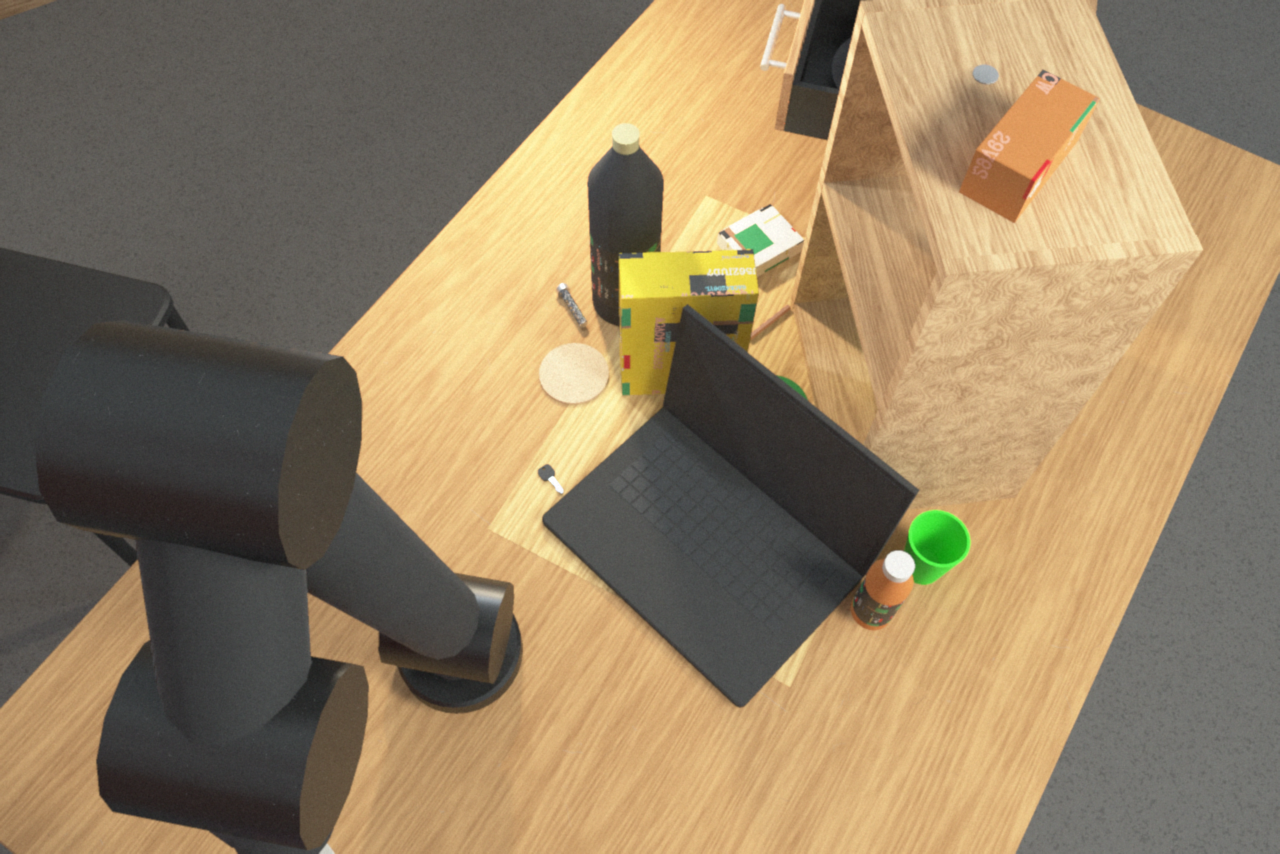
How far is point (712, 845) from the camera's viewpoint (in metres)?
1.137

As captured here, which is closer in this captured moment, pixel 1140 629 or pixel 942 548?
pixel 942 548

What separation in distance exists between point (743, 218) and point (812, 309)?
6.47 inches

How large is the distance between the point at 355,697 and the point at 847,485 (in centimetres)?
66.5

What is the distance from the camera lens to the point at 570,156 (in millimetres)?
1572

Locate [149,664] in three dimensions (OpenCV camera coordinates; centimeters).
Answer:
(-27.1, 13.1, 60.6)

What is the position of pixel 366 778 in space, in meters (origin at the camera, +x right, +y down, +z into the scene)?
(-0.290, 0.373, 1.164)

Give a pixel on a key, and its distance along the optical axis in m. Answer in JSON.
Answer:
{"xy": [549, 476], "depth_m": 1.328}

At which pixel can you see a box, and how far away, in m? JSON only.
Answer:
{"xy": [1028, 145], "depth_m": 0.876}

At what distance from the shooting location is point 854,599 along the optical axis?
4.065ft

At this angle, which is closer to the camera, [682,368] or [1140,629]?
[682,368]

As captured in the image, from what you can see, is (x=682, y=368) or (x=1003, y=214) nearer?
(x=1003, y=214)

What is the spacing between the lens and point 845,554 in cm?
126.2

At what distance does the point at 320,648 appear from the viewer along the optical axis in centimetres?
122.9

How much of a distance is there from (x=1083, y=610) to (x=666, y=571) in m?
0.482

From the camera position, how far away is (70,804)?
1147mm

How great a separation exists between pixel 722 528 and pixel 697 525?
0.097 feet

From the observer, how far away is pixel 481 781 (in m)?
1.164

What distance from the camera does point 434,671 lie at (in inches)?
43.64
